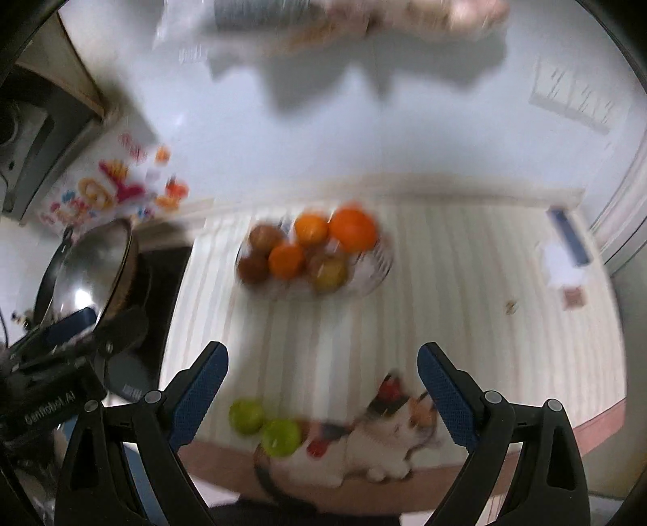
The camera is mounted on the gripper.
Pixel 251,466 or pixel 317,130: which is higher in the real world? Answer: pixel 317,130
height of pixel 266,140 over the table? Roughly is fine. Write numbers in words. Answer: seven inches
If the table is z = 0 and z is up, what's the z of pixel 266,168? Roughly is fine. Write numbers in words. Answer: four inches
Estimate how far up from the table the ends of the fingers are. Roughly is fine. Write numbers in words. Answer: ten inches
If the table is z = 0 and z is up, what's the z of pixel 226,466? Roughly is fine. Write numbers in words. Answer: zero inches
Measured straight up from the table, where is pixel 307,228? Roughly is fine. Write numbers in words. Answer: two inches
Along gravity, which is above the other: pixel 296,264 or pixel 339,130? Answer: pixel 339,130
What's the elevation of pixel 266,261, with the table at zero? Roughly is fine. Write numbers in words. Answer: two inches
